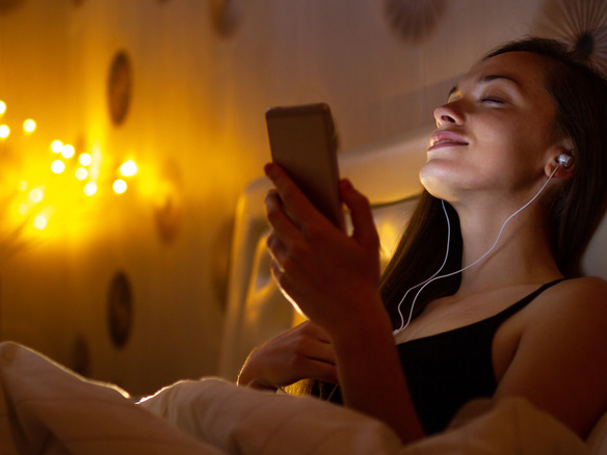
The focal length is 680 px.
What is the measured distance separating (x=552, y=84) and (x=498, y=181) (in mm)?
189

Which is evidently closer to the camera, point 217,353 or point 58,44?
point 217,353

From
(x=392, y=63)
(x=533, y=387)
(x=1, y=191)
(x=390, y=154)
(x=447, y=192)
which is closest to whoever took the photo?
(x=533, y=387)

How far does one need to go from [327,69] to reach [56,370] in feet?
4.67

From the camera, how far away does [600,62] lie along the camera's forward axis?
1275mm

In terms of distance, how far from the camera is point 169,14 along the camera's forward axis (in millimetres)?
2648

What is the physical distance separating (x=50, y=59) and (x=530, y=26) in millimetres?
2438

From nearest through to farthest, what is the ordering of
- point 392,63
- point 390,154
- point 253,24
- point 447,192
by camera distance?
point 447,192
point 390,154
point 392,63
point 253,24

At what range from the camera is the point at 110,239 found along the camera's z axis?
2943mm

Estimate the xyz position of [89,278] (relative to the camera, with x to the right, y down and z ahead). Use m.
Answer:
(-0.95, 0.23, 3.01)

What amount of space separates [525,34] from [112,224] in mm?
2048

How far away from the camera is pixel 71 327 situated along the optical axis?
308 cm

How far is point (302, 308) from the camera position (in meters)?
0.73

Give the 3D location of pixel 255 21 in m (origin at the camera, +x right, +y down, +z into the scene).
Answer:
(-0.16, -0.67, 2.21)

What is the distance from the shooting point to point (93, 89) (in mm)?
3084

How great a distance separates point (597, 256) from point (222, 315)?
1.43m

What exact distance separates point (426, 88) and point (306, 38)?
1.74 feet

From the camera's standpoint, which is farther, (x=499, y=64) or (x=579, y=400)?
(x=499, y=64)

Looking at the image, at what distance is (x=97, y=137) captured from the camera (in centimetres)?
305

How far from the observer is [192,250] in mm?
2456

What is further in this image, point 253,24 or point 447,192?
point 253,24

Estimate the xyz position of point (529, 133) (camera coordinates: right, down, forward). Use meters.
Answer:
(0.36, -0.15, 1.10)

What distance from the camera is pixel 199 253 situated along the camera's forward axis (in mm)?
2418
